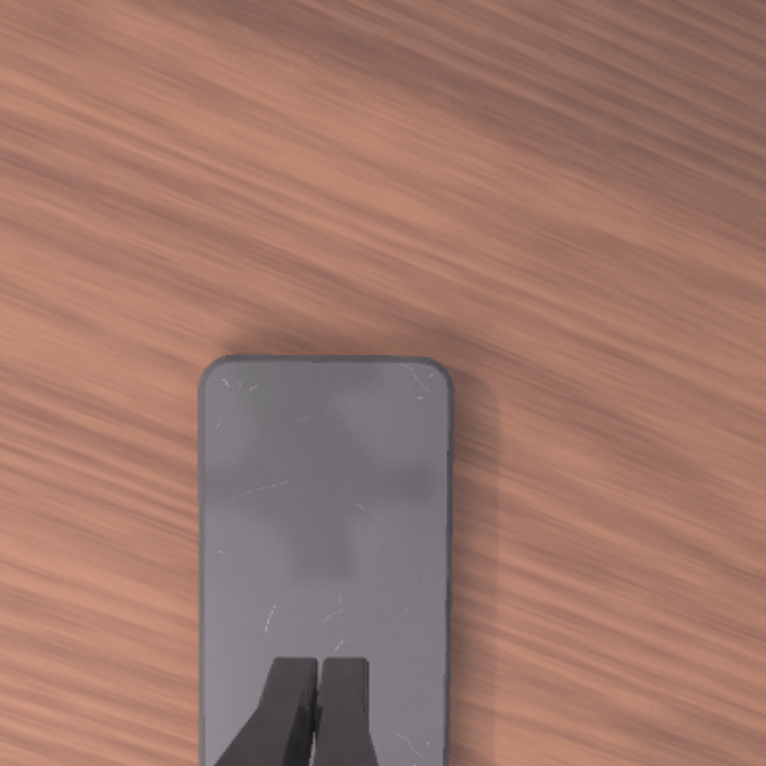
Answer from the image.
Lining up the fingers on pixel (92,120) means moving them 0.064 m left and 0.132 m up.
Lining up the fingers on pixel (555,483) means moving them 0.063 m right and 0.034 m up.
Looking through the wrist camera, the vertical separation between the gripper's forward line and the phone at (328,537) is 0.021 m up.
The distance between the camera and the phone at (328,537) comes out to 0.178 m.
